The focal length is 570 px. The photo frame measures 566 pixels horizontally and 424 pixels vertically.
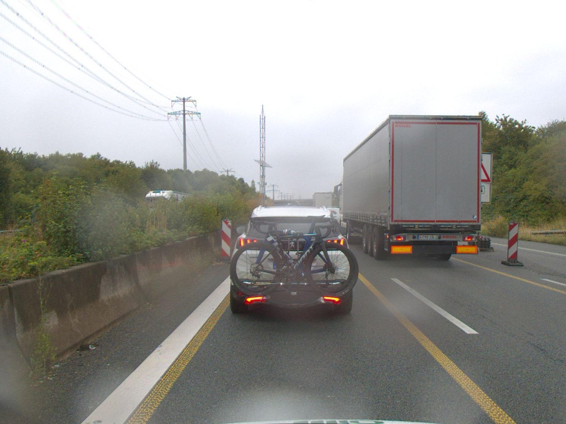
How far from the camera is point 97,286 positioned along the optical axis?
734 cm

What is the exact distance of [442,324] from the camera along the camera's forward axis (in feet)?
25.1

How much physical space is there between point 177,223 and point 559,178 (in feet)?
102

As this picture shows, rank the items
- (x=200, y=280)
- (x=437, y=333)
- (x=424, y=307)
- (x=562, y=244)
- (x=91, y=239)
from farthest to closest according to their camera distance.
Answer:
1. (x=562, y=244)
2. (x=200, y=280)
3. (x=424, y=307)
4. (x=91, y=239)
5. (x=437, y=333)

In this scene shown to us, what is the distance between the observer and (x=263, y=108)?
211 feet

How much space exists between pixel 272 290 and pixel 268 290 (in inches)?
6.3

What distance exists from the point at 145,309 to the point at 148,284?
97 cm

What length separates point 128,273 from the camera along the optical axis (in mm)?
8777

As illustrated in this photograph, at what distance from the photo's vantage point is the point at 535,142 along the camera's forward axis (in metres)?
51.3

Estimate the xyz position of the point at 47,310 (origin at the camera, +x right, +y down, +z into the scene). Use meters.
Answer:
(-2.31, 0.92, 5.73)

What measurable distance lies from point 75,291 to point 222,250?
9775 millimetres

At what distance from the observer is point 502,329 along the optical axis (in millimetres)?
7415

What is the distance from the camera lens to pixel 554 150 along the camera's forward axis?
4029cm

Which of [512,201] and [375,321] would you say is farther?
[512,201]

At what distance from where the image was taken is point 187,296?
10222 mm

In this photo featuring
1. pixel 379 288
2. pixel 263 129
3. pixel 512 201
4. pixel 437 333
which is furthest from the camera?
pixel 263 129

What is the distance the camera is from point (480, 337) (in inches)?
270

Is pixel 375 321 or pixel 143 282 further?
pixel 143 282

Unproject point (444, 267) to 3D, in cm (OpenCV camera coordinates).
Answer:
(439, 144, 1541)

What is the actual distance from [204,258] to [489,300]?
789 centimetres

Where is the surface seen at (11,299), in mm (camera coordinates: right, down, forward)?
(-2408, 739, 5196)

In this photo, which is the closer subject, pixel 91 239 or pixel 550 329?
pixel 550 329

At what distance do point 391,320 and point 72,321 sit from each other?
413 centimetres
